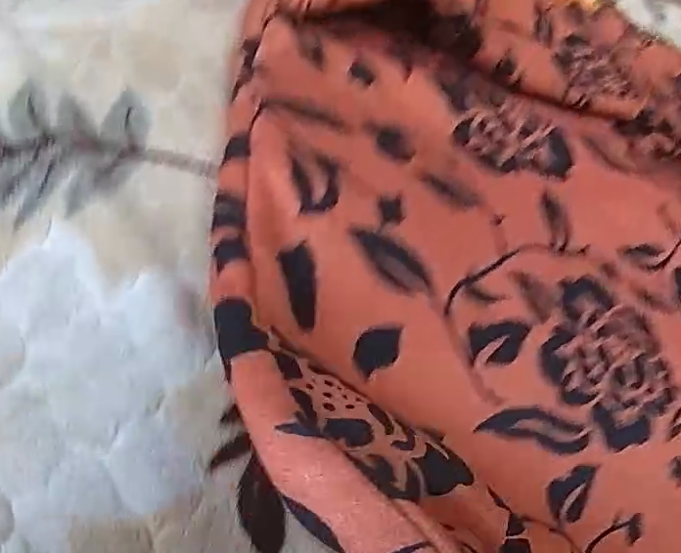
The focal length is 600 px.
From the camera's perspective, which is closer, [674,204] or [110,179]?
[110,179]

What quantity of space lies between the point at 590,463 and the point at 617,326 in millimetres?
64

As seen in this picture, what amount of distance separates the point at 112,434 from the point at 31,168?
0.088 m

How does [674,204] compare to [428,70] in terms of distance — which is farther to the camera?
[674,204]

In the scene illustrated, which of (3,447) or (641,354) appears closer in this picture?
(3,447)

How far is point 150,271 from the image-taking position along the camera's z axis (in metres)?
0.168

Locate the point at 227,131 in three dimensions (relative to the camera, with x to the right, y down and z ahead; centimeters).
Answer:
(-3.7, -4.7, 18.8)

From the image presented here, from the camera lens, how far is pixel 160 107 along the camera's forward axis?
0.651ft

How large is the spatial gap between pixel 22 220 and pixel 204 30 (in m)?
0.108

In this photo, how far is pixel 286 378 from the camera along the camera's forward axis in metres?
0.121

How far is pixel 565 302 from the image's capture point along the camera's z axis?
0.206 meters

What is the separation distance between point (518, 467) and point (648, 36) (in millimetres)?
387

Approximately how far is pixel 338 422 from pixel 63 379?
0.259ft

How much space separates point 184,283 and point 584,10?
34.4 centimetres

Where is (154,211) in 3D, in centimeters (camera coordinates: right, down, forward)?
(-5.7, -2.1, 17.8)

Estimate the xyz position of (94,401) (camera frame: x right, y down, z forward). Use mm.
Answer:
(-66, 29, 147)

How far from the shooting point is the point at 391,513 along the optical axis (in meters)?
0.092

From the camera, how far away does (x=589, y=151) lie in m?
0.275

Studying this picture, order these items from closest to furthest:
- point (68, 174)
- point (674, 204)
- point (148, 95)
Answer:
1. point (68, 174)
2. point (148, 95)
3. point (674, 204)

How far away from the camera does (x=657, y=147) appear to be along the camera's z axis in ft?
1.081

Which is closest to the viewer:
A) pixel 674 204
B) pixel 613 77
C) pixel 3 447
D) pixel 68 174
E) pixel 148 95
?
pixel 3 447

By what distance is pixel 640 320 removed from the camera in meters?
0.217

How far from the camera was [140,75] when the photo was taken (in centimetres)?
20.3
